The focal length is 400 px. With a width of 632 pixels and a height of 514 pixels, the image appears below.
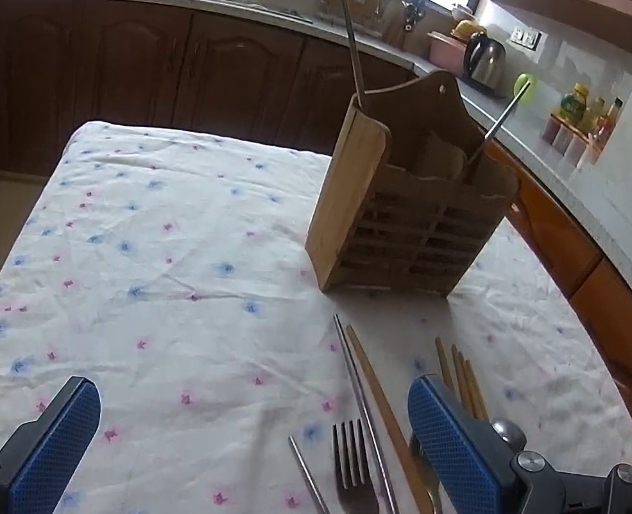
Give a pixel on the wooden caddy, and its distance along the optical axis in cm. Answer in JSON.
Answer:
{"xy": [409, 221], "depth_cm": 33.2}

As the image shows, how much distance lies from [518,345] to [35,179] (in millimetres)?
1600

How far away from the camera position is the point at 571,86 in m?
1.240

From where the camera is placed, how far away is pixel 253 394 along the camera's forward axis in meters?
0.252

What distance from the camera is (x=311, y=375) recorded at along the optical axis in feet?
0.922

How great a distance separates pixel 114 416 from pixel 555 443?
379 mm

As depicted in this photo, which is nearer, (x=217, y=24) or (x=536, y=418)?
(x=536, y=418)

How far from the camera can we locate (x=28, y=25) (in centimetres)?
90.4

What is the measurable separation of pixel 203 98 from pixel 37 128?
62.4 centimetres

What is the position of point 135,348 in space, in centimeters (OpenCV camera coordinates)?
(-11.8, 6.0, 24.4)

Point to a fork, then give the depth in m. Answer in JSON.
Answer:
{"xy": [357, 484], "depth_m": 0.226}

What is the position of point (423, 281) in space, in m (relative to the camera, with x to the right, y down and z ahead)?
(0.108, 0.023, 0.396)

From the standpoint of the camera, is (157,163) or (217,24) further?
(217,24)

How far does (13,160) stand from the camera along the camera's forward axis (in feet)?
3.901

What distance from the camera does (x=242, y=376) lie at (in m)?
0.259

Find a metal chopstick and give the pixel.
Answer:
(354, 48)

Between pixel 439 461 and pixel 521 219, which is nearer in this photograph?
pixel 439 461

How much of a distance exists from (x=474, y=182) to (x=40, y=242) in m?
0.401

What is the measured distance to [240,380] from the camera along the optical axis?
0.256 meters

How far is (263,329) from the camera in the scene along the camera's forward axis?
0.977ft
